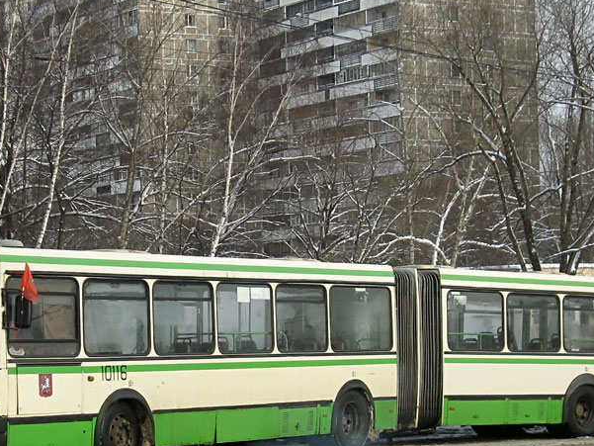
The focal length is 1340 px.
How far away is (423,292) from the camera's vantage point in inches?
815

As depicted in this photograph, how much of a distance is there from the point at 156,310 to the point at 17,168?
17.5 metres

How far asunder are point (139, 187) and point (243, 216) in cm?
418

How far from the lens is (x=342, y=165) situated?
39.3m

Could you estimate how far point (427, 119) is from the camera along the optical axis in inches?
1591

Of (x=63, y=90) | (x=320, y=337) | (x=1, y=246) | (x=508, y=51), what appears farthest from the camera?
(x=508, y=51)

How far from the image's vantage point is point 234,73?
3428cm

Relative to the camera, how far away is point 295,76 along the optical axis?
1435 inches

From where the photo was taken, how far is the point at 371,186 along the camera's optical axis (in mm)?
37526

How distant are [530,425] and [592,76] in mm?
18165

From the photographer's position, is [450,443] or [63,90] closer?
[450,443]

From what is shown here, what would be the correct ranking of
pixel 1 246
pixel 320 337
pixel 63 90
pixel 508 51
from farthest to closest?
pixel 508 51 → pixel 63 90 → pixel 320 337 → pixel 1 246

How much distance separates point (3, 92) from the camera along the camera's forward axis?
97.7 feet

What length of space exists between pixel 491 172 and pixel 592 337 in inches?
647

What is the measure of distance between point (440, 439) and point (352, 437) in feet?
12.8

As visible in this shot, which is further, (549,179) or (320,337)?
(549,179)

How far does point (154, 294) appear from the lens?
16467 millimetres

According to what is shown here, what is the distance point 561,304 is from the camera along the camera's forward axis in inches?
888

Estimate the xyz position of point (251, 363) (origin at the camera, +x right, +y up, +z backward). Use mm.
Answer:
(-603, -1862, -17713)

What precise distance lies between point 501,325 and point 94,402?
829 centimetres

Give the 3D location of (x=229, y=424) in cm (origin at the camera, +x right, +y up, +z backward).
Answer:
(-87, -261, -1728)

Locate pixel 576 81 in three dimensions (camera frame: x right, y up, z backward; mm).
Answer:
(7696, 3886, -37120)

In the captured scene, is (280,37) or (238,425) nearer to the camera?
(238,425)
